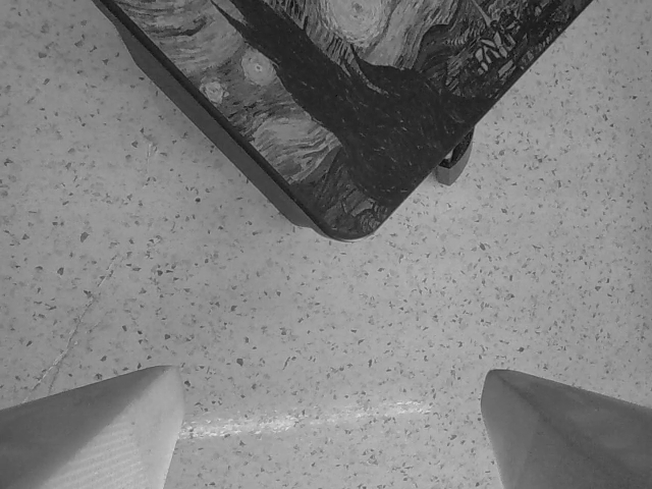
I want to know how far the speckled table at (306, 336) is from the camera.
22 cm
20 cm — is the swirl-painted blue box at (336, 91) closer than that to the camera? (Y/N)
Y
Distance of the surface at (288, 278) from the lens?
21 cm
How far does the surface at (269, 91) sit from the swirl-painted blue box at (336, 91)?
2 cm
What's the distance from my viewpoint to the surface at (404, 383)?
23 cm
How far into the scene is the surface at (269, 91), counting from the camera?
13 cm
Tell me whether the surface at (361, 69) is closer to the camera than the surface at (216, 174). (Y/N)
Y
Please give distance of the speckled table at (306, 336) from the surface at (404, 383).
7 cm
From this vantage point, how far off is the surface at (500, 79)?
15 cm
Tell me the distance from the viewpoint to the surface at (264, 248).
21 cm
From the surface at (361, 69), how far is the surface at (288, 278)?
11 cm
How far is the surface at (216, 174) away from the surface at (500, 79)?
13 cm
